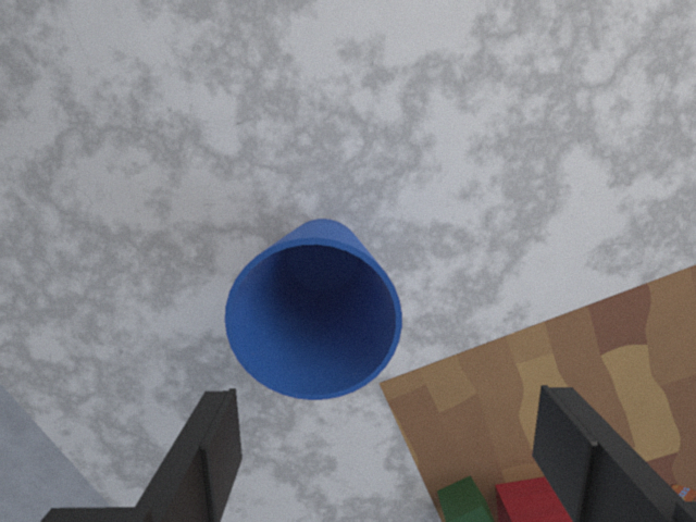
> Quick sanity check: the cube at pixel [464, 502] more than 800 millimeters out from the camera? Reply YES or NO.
NO
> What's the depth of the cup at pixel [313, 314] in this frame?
Roughly 262 millimeters
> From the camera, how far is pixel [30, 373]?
Roughly 313 millimeters
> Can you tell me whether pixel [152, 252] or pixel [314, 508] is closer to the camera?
Pixel [152, 252]
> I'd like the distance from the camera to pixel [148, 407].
Roughly 324 millimeters
